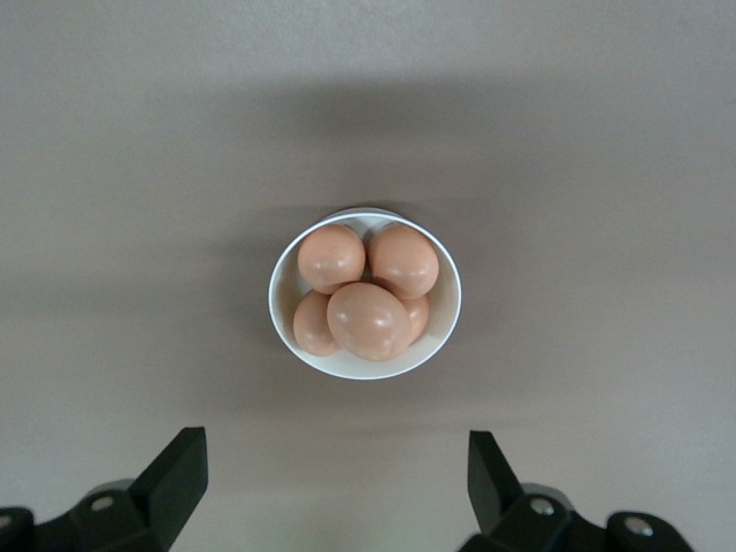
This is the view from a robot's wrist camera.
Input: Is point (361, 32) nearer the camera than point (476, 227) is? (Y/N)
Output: Y
